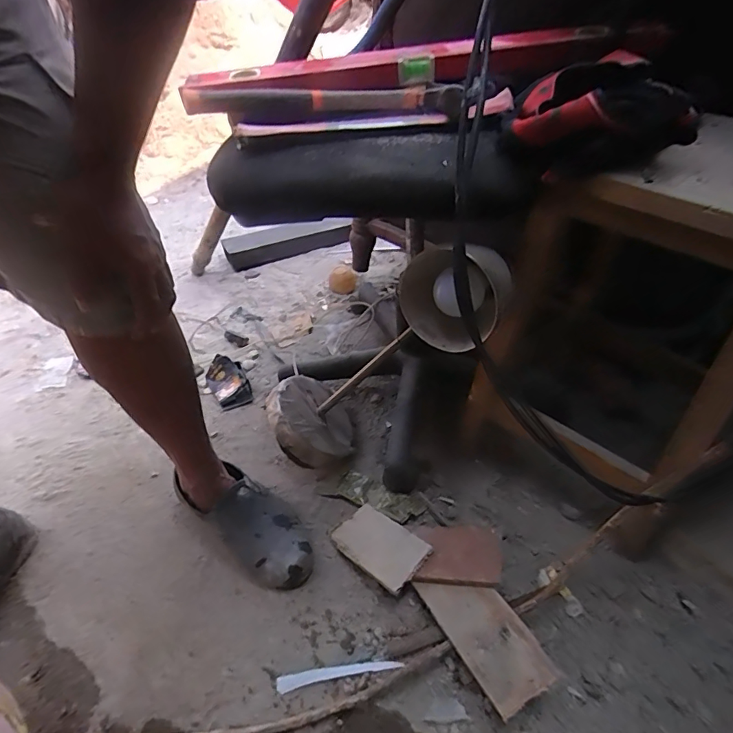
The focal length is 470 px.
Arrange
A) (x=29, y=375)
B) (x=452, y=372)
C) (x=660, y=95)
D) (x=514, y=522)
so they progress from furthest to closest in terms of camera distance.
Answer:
1. (x=29, y=375)
2. (x=452, y=372)
3. (x=514, y=522)
4. (x=660, y=95)

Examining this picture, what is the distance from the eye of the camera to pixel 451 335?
0.560 meters

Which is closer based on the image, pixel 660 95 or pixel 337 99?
pixel 660 95

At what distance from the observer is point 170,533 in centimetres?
71.7

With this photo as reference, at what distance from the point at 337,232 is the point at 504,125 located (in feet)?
2.945

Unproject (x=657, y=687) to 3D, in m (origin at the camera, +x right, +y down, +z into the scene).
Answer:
(0.332, 0.366, 0.534)

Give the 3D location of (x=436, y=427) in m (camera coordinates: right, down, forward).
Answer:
(0.135, 0.117, 0.899)

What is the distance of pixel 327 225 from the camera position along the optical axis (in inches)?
53.08

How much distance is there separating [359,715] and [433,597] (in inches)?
5.99

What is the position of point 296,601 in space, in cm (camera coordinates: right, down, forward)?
(-9.5, 31.9, 63.5)

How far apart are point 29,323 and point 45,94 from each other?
866 mm

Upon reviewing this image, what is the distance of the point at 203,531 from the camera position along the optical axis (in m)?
0.724

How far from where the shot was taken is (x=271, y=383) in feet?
3.114

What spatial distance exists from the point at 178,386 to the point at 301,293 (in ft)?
2.027

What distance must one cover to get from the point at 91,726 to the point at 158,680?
7.6 cm

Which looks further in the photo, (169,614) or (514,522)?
(514,522)

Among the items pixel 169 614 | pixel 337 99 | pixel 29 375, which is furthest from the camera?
pixel 29 375

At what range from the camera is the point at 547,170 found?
0.450 metres

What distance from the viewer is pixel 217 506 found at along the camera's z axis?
0.666m

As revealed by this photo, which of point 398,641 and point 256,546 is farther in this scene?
point 256,546

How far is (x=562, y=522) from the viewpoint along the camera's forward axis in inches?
27.01

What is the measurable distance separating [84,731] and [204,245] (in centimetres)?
93.9

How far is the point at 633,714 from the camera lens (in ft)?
1.683
